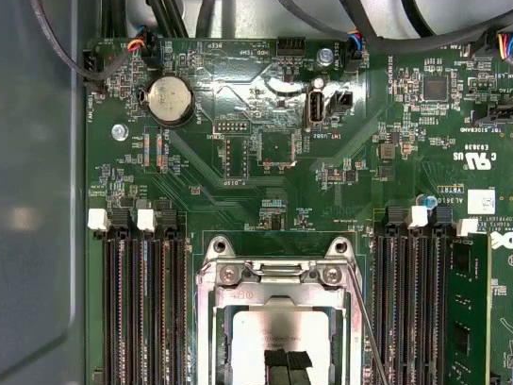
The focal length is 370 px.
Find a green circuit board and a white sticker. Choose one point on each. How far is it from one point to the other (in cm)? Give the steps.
Green circuit board: pixel (445, 125), depth ≈ 17.4 cm
White sticker: pixel (481, 200), depth ≈ 17.4 cm
Offset in the image plane ≈ 3.9 cm
Depth offset = 17.4 − 17.4 = 0.0 cm
Distance = √(offset in the image plane² + depth offset²) = √(3.9² + 0.0²) = 3.9 cm
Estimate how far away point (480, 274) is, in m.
0.15
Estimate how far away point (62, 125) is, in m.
0.16
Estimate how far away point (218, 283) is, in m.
0.17
